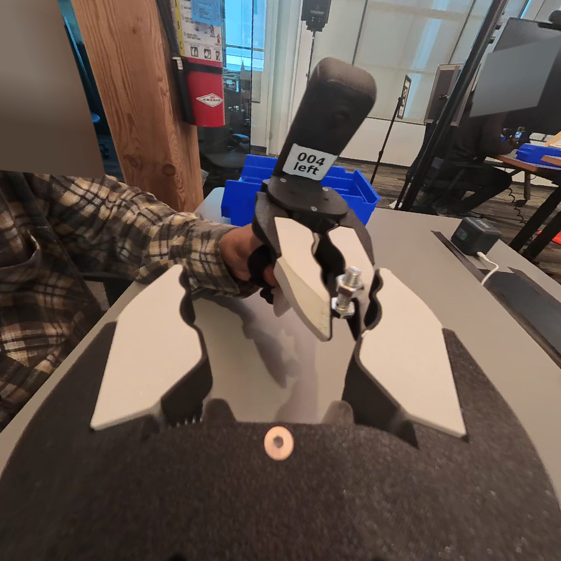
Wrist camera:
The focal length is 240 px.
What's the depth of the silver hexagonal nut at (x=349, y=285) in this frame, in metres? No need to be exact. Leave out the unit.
0.12
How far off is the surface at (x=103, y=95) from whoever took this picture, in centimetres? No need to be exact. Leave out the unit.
58
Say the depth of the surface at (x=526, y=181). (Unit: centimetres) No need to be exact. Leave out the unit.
342
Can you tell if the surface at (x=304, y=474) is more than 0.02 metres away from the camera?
Yes.
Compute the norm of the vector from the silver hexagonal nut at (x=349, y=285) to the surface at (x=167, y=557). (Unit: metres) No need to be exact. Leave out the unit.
0.11
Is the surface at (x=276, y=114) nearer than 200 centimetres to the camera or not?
No.
